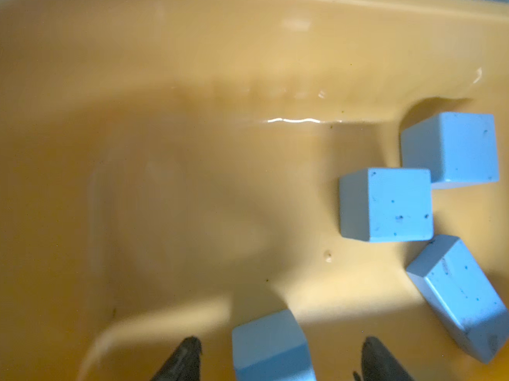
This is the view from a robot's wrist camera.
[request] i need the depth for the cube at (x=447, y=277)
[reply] 0.131 m
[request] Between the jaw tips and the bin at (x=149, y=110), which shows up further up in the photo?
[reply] The bin at (x=149, y=110)
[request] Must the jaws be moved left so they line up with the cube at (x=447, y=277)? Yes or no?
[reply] No
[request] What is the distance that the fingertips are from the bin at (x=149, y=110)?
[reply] 0.106 m
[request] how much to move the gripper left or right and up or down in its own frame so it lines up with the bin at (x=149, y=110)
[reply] 0.058 m left, 0.069 m up
